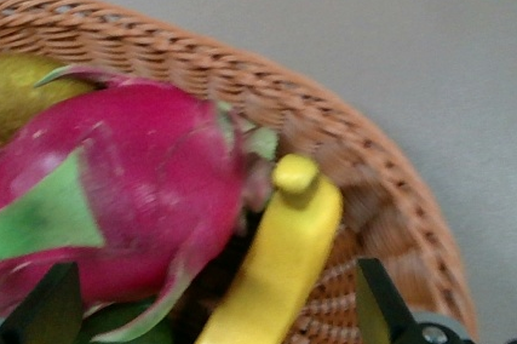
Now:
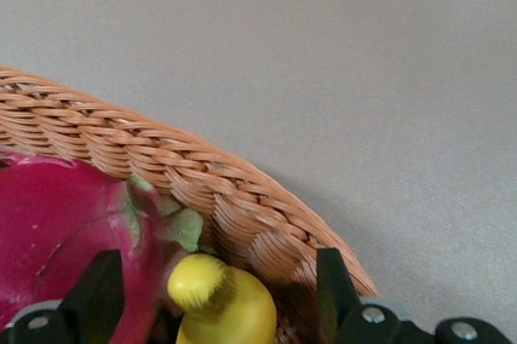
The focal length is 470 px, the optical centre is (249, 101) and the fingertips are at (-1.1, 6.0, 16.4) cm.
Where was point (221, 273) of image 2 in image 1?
[316, 167]
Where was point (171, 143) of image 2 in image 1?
[248, 67]
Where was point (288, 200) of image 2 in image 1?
[350, 114]
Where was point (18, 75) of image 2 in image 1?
[107, 8]
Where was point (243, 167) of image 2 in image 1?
[312, 87]
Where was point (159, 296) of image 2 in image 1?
[245, 194]
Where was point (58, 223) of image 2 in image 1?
[168, 130]
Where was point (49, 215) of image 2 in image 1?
[160, 123]
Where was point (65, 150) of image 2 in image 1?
[147, 75]
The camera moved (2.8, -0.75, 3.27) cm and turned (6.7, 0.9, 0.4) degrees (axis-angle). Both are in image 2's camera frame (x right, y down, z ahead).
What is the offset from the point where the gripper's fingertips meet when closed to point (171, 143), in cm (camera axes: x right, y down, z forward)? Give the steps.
Match in image 1: (248, 67)
Lens distortion: small
Without the rotation = (248, 67) rotated by (-6.7, -0.9, -0.4) degrees = (241, 122)
Parallax in x = 241 - 171 = 70 px
Pixels from centre = 241 - 249 = -8 px
Depth = (focal length · move right - pixels from centre · move ahead) / parallax = (470 · 2.8 - (-8) · 3.27) / 70 = (1316 - (-26.16)) / 70 = 1342.16 / 70 = 19.2 cm
Right of the camera = (x - centre x) · depth / focal length = (171 - 249) · 19.2 / 470 = -3.2 cm
Down from the camera = (y - centre y) · depth / focal length = (143 - 101) · 19.2 / 470 = 1.7 cm
Offset = (right, down, depth) - fingertips = (-3.2, 1.7, 19.2) - (-1.1, 6.0, 16.4) = (-2.1, -4.3, 2.8) cm
Would the fingertips close on that exact spot? no
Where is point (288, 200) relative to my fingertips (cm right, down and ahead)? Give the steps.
Match in image 1: (350, 114)
Lens distortion: small
Without the rotation = (350, 114) rotated by (-6.7, -0.9, -0.4) degrees = (344, 169)
Parallax in x = 344 - 288 = 56 px
Pixels from centre = 344 - 249 = 95 px
Depth = (focal length · move right - pixels from centre · move ahead) / parallax = (470 · 2.8 - 95 · 3.27) / 56 = (1316 - 310.65) / 56 = 1005.35 / 56 = 18.0 cm
Right of the camera = (x - centre x) · depth / focal length = (288 - 249) · 18.0 / 470 = 1.5 cm
Down from the camera = (y - centre y) · depth / focal length = (200 - 101) · 18.0 / 470 = 3.8 cm
Offset = (right, down, depth) - fingertips = (1.5, 3.8, 18.0) - (-1.1, 6.0, 16.4) = (2.6, -2.2, 1.6) cm
Would the fingertips close on that exact spot? no
